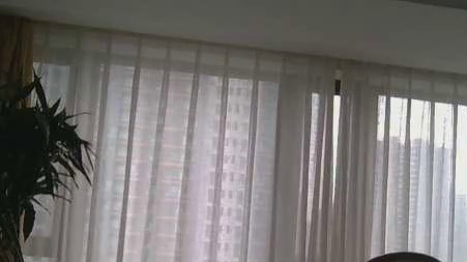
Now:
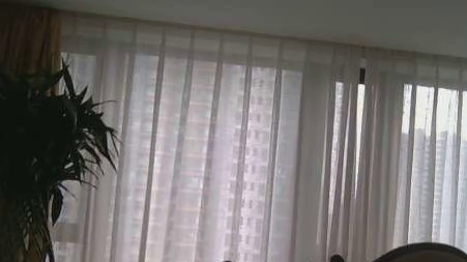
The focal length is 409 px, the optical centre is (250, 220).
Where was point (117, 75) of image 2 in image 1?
[91, 85]
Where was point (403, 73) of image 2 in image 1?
[377, 84]
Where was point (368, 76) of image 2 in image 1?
[343, 87]
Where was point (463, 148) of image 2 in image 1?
[436, 158]
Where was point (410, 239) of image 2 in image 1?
[387, 249]
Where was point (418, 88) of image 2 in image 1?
[392, 99]
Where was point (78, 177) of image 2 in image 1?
[51, 191]
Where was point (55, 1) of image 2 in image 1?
[26, 11]
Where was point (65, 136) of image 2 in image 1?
[37, 149]
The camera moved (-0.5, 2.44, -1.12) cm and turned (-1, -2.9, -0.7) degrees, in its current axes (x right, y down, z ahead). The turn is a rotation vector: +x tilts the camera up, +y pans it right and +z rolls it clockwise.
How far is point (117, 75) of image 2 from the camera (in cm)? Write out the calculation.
Match in image 1: (91, 85)
Lens distortion: small
Corrected for the turn = (91, 85) rotated by (1, 2.9, 0.7) degrees = (115, 78)
Shift in y = 78 − 75 = 3 px, too small to triangulate
Depth by eye ≈ 262.5 cm
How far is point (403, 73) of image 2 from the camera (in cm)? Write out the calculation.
Match in image 1: (377, 84)
Lens distortion: small
Corrected for the turn = (377, 84) rotated by (1, 2.9, 0.7) degrees = (403, 75)
Shift in y = 75 − 73 = 2 px, too small to triangulate
Depth by eye ≈ 277.3 cm
